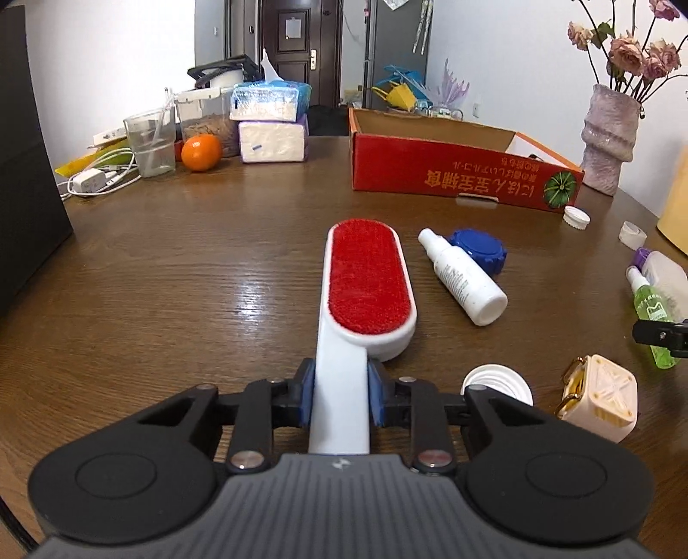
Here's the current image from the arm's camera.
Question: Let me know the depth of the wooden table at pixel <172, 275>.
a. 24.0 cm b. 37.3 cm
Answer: a.

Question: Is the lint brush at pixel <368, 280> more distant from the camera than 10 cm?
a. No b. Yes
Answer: b.

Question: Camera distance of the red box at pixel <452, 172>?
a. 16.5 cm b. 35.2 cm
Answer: b.

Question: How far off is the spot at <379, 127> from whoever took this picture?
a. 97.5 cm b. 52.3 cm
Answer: b.

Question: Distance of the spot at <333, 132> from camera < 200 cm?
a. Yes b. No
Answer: a.

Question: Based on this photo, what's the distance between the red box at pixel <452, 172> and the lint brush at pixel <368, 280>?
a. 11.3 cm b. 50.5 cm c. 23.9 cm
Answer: c.

